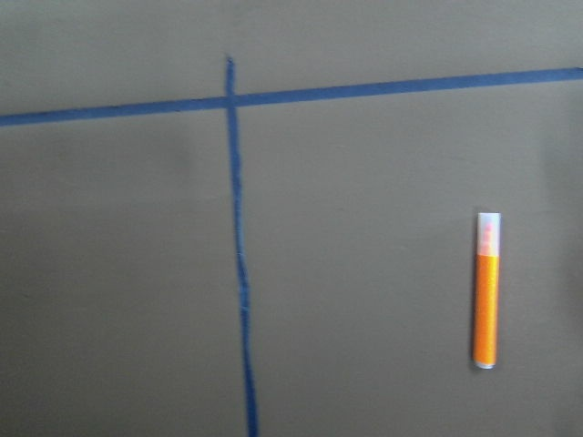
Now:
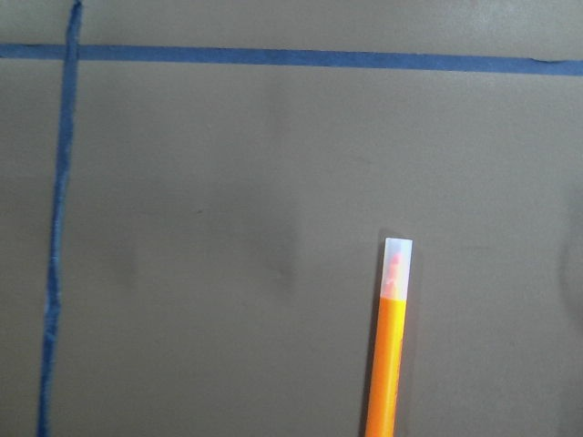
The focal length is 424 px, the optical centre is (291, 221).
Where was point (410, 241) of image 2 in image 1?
[498, 214]
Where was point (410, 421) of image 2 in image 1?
[505, 338]
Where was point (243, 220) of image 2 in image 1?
[373, 212]
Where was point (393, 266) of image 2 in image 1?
[487, 232]
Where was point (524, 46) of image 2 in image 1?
[571, 59]
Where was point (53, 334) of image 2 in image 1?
[246, 307]
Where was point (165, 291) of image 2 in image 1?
[323, 268]
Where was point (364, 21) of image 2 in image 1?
[449, 52]
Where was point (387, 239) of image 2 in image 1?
[480, 214]
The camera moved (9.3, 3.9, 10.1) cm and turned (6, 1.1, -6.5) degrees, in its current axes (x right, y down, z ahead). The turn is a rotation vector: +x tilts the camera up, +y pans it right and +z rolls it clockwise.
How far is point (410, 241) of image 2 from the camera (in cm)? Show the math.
In image 1: (498, 214)
Lens distortion: small
With the camera's turn undone = (498, 214) rotated by (-6, -1.1, 6.5) degrees = (486, 281)
Disparity in x = 486 − 410 = 76 px
Pixels from centre = 486 − 291 = 195 px
Depth = (focal length × move right − pixels from centre × move ahead) ÷ disparity = (424 × 9.3 − 195 × 10.1) ÷ 76 = (3943.2 − 1969.5) ÷ 76 = 1973.7 ÷ 76 = 26.0 cm
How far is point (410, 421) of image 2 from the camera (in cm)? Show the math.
In image 1: (505, 338)
Lens distortion: small
With the camera's turn undone = (505, 338) rotated by (-6, -1.1, 6.5) degrees = (485, 410)
Disparity in x = 485 − 410 = 75 px
Pixels from centre = 485 − 291 = 194 px
Depth = (focal length × move right − pixels from centre × move ahead) ÷ disparity = (424 × 9.3 − 194 × 10.1) ÷ 75 = (3943.2 − 1959.4) ÷ 75 = 1983.8 ÷ 75 = 26.5 cm
